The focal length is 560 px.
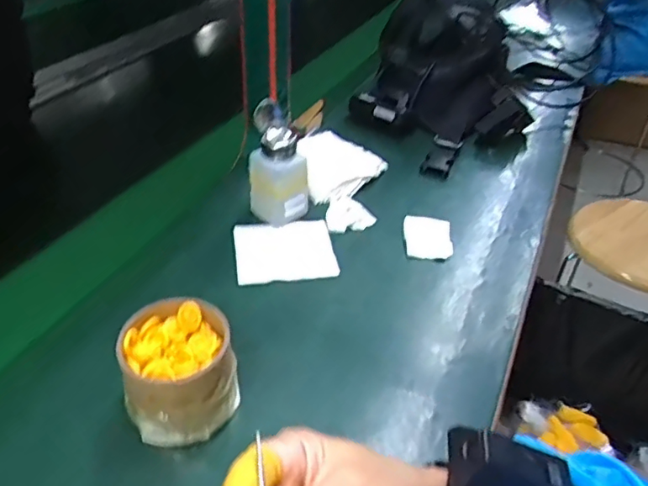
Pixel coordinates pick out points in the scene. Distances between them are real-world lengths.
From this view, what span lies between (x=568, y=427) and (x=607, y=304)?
18.8cm

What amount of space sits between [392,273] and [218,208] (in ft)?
0.71

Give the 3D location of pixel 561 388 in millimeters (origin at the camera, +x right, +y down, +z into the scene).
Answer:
(345, 212, 825)

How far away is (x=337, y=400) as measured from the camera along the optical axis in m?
0.46

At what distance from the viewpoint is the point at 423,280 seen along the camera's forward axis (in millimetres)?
571

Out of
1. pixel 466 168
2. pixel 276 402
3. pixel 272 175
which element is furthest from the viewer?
pixel 466 168

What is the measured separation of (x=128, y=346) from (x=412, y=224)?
0.35 metres

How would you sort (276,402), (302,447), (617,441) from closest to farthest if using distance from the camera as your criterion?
1. (302,447)
2. (276,402)
3. (617,441)

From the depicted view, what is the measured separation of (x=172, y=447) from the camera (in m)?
0.41

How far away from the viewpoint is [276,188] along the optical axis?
0.60m

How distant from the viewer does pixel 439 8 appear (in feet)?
2.46

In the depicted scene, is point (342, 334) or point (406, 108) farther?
point (406, 108)

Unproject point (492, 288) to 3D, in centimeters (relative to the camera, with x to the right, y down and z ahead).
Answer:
(16.7, 4.6, 56.4)

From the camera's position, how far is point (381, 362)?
48.4 cm

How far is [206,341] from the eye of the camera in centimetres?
41.7

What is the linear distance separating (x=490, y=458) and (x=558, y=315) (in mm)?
577

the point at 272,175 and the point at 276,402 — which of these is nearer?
the point at 276,402

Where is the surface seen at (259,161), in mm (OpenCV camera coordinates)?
(-68, -86, 589)

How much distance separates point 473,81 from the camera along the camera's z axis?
0.82 meters

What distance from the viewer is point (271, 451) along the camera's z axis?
26.9 cm

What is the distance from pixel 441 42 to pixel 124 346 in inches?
24.40

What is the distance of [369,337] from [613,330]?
0.44 meters

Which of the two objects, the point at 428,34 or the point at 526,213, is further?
the point at 428,34
